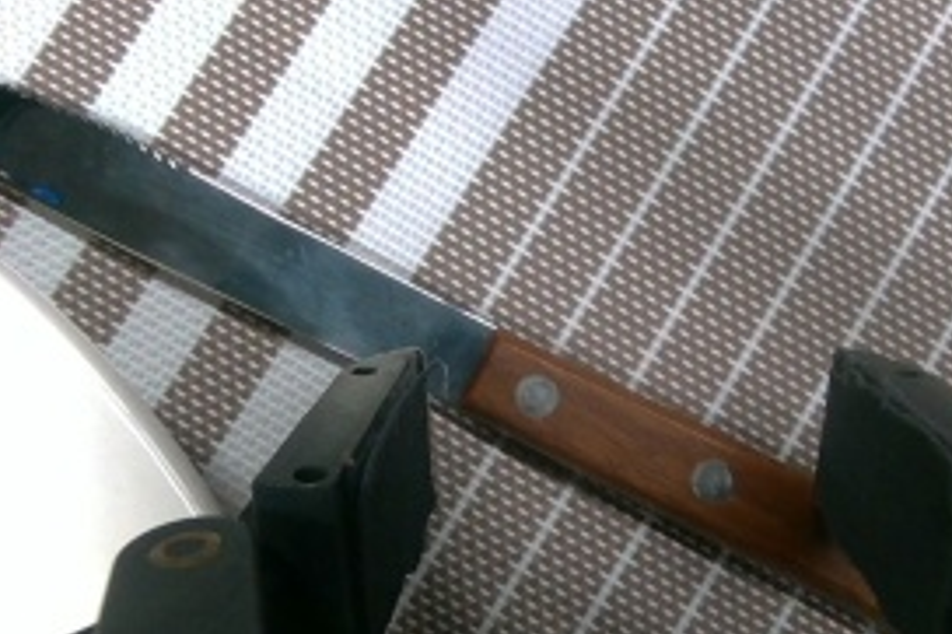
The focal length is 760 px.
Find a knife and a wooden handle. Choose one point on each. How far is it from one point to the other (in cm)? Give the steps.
Knife: at (40, 152), depth ≈ 11.5 cm
Wooden handle: at (729, 492), depth ≈ 10.9 cm
Difference across the image ≈ 11.6 cm
Depth difference = 11.5 − 10.9 = 0.6 cm
Straight-line distance = √(difference across the image² + depth difference²) = √(11.6² + 0.6²) = 11.6 cm
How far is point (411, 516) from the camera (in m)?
0.09
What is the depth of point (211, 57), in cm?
11.7
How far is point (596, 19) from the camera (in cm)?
11.9
